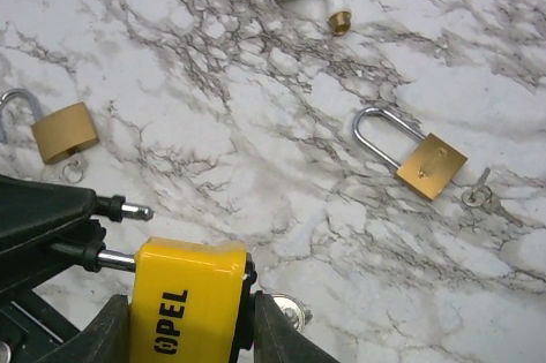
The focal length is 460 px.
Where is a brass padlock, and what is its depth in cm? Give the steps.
Position in the image: (434, 163)
Opposite edges: (358, 113), (449, 180)
Span in pixels = √((449 - 358)² + (180 - 113)²) = 113 px
Real span ≈ 11.3 cm
Depth = focal length · real span / span in pixels = 460 · 11.3 / 113 = 46.0 cm
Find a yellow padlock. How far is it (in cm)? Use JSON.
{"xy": [187, 288], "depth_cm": 13.7}
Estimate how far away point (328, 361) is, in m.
0.090
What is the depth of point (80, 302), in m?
0.475
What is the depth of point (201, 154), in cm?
49.2
